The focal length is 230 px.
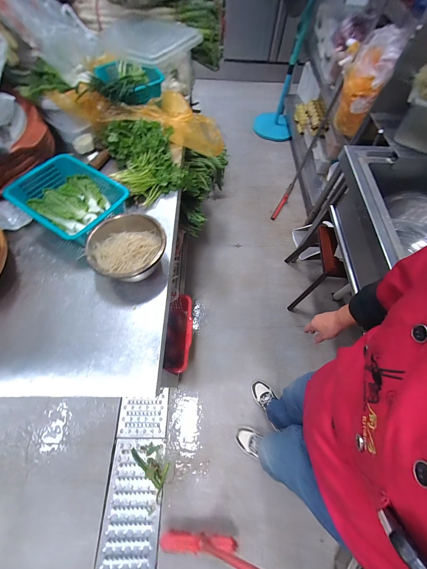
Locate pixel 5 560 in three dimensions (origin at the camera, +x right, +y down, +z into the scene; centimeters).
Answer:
(-87.0, 115.5, 94.3)

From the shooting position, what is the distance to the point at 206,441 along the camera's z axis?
45.56 inches

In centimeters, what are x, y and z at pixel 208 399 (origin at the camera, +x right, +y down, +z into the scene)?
(-2.7, 62.4, 122.6)

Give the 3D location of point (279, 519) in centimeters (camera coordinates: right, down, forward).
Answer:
(29.7, 106.4, 102.1)

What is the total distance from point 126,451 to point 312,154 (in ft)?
7.81

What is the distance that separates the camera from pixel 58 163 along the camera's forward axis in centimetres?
67.3

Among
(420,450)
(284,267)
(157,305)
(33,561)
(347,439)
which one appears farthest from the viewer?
(284,267)

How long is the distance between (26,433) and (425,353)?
1606mm

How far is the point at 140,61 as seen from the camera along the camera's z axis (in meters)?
0.84

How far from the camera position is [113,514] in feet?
3.34

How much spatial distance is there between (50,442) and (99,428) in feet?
0.75

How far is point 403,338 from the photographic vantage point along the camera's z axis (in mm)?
221

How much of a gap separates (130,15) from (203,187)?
69.1 centimetres

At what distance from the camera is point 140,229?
648mm

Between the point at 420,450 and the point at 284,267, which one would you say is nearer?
the point at 420,450

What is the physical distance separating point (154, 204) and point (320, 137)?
1812 mm

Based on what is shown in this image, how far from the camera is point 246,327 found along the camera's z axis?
56.17 inches

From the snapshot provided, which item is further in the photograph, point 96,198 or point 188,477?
point 188,477

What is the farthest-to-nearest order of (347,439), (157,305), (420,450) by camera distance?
(157,305)
(347,439)
(420,450)

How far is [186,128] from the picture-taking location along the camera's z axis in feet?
2.62

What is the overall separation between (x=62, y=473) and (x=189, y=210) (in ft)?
4.52

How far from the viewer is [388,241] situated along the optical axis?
820 mm

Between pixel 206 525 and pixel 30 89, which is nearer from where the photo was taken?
pixel 30 89
